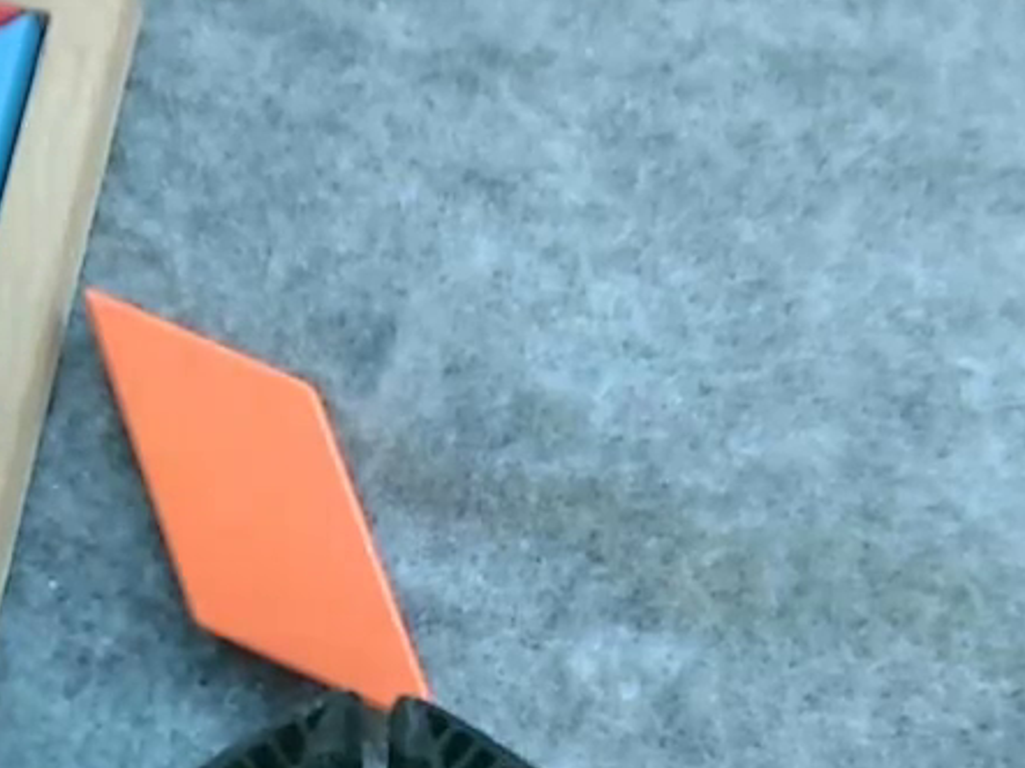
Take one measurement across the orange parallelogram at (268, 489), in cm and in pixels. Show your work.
Physical span ≈ 2.5 cm
Edges: (161, 530), (343, 462)
Apparent span = √((343 − 161)² + (530 − 462)²) = 194 px
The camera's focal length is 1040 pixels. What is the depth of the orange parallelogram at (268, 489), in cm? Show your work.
Distance = focal length × physical span ÷ apparent span = 1040 × 2.5 ÷ 194 = 13.4 cm
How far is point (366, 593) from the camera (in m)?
0.135
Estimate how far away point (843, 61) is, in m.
0.170
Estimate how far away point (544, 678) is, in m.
0.145
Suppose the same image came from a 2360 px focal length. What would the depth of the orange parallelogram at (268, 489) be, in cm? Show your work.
Distance = focal length × physical span ÷ apparent span = 2360 × 2.5 ÷ 194 = 30.4 cm
